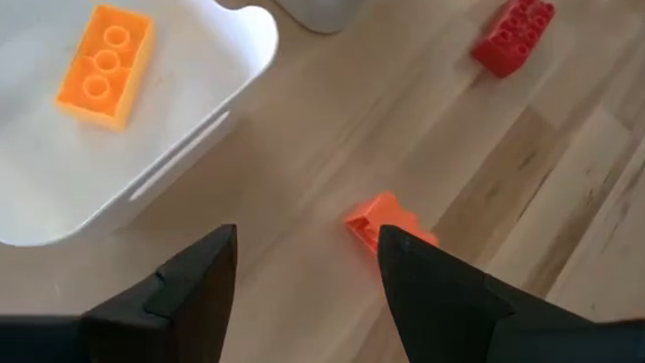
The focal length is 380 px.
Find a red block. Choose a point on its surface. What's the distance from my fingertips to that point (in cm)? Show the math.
Where the fingertips would meet: at (314, 245), depth: about 11.0 cm
Red block: at (512, 32), depth: about 27.2 cm
Forward = object depth - fingertip depth = 27.2 - 11.0 = 16.2 cm
Right of the fingertips: about 15.9 cm
Down from the fingertips: about -12.6 cm
Distance = sqrt(forward^2 + right^2 + down^2) = sqrt(16.2^2 + 15.9^2 + (-12.6)^2) = 26.0 cm
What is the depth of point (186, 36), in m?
0.24
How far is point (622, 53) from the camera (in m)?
0.31
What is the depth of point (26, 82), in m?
0.21
